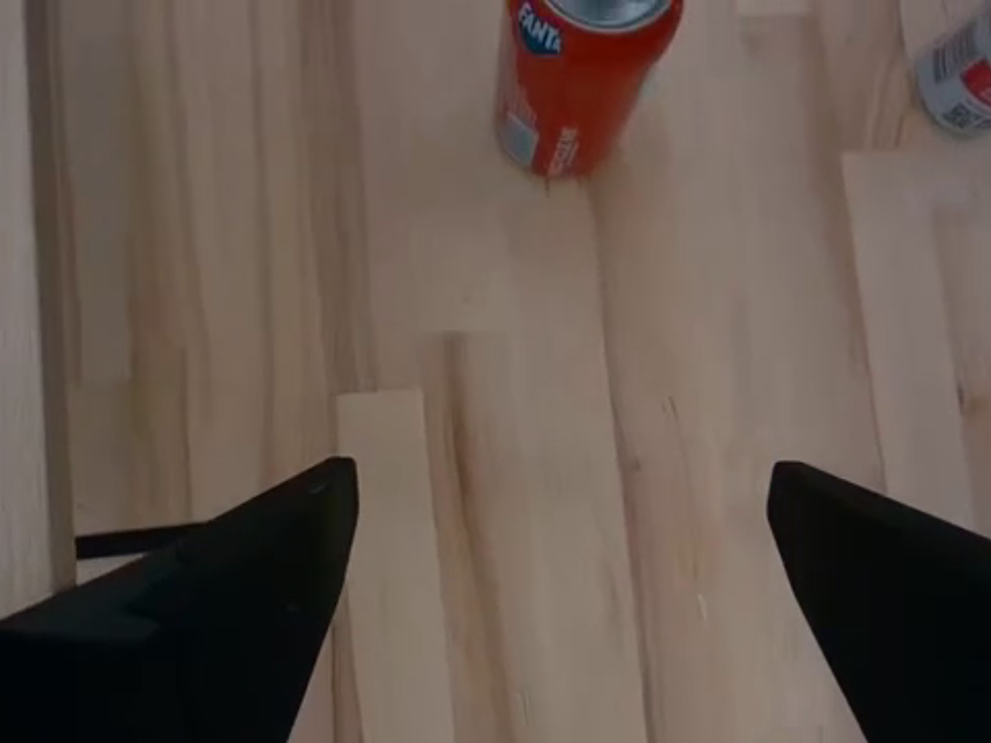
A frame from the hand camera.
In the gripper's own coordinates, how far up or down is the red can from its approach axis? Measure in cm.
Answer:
up by 8.5
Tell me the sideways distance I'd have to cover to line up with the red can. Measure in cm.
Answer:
right by 1.4
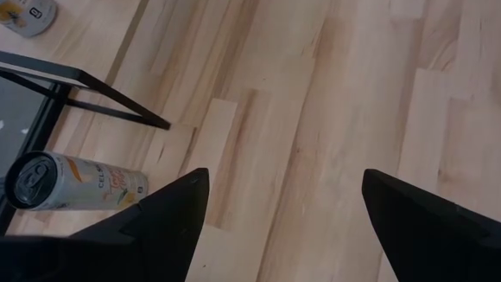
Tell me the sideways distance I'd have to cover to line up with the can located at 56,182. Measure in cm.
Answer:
left by 20.2
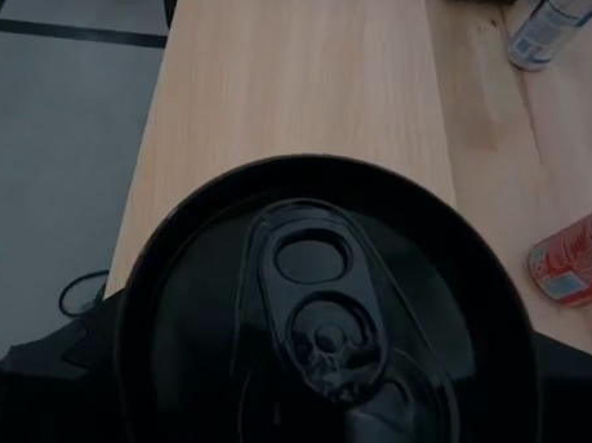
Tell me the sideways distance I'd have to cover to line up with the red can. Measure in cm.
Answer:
right by 26.2
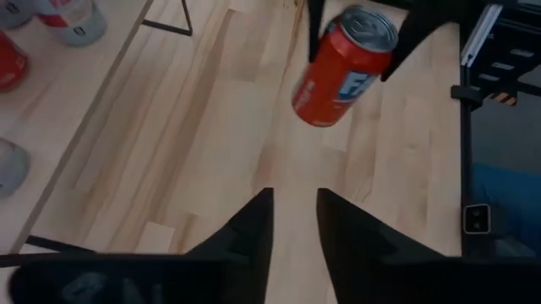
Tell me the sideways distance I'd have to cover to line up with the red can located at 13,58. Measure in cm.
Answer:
left by 27.2
